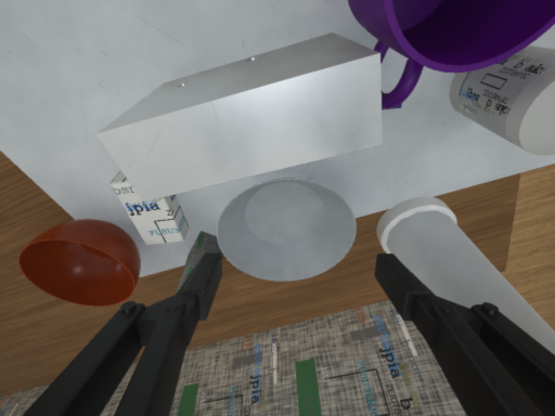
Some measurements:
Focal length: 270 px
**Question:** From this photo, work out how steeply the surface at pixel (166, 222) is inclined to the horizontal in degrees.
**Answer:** 0

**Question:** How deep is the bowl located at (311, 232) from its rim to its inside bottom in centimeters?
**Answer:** 3.8

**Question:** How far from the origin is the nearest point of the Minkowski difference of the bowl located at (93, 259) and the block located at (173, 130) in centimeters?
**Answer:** 13.6

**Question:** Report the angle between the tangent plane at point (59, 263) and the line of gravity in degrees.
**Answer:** 23

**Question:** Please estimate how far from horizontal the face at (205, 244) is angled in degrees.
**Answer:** 90

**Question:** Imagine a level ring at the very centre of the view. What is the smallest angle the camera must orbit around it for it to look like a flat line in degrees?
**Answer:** 53

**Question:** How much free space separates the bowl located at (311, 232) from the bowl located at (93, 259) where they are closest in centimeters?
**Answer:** 10.2

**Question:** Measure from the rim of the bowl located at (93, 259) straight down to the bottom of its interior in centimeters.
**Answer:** 5.7

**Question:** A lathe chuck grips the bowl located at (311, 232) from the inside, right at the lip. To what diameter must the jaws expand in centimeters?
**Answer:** 14.7

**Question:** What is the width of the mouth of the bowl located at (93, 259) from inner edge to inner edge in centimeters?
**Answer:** 11.3

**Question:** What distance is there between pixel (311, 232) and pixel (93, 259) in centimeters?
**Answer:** 29.1

